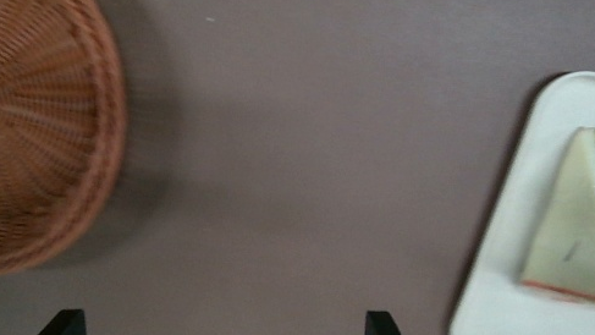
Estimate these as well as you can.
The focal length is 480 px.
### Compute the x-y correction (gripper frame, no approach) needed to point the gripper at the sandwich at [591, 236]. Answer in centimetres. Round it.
28 cm right; 4 cm down.

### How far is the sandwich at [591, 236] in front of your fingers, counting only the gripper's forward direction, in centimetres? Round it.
Approximately 22 cm.

